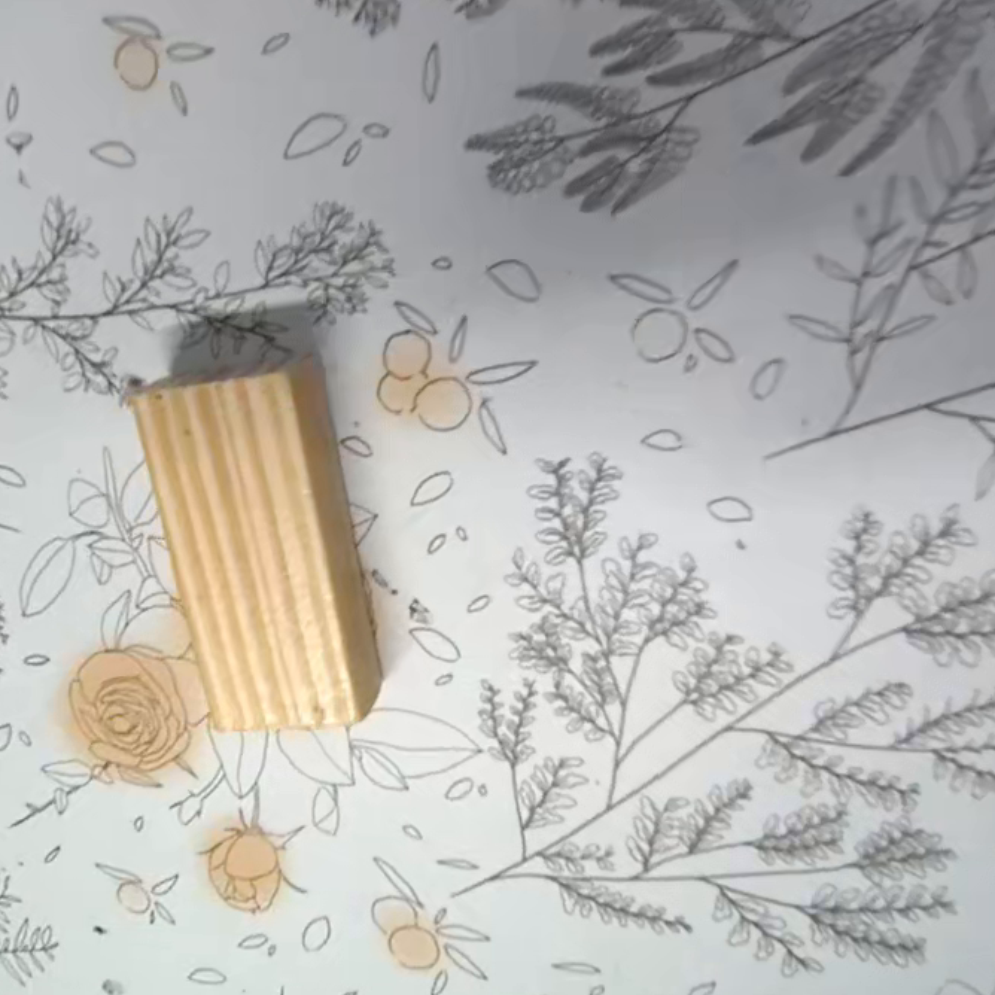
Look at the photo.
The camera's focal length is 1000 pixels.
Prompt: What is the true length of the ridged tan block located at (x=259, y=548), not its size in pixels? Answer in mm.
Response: Measured end to end, the ridged tan block located at (x=259, y=548) is approximately 63mm.

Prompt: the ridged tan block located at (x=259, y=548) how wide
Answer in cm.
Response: The ridged tan block located at (x=259, y=548) is roughly 3.3cm across.

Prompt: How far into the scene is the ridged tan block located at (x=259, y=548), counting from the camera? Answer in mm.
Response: The estimated depth of the ridged tan block located at (x=259, y=548) from the camera is 176mm.

